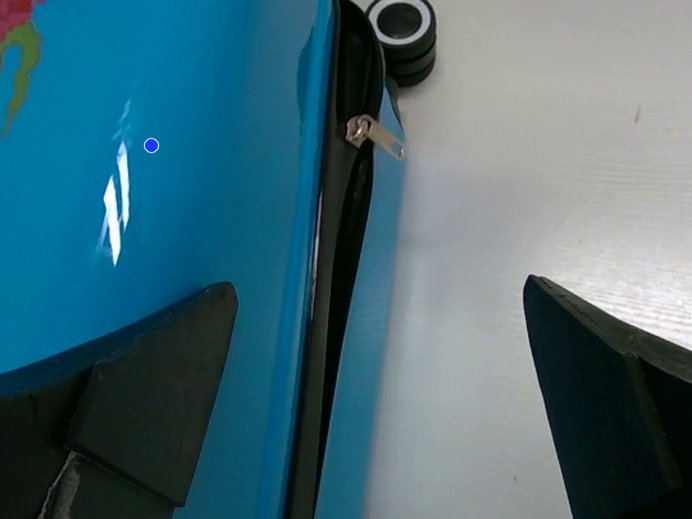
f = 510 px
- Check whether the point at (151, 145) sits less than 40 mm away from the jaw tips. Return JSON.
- {"answer": false}
